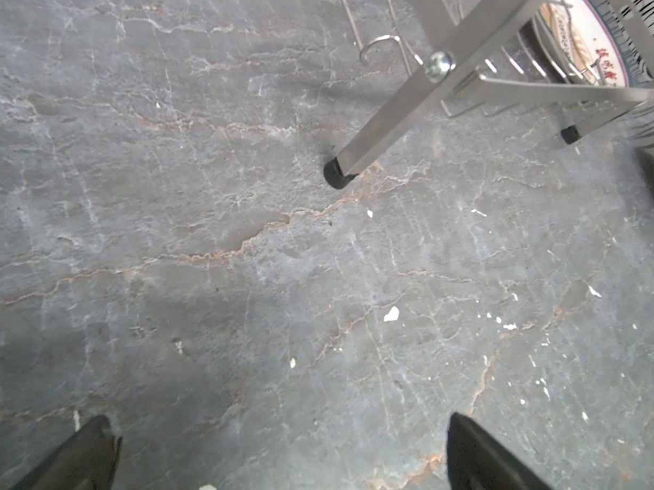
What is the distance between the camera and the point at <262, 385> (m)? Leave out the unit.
0.150
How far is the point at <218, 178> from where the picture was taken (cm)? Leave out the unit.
16.4
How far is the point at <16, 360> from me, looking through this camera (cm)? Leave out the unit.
10.6
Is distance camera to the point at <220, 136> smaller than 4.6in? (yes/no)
No.
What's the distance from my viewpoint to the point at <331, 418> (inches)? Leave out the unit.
6.4
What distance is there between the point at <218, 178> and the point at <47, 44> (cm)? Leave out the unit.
8.9
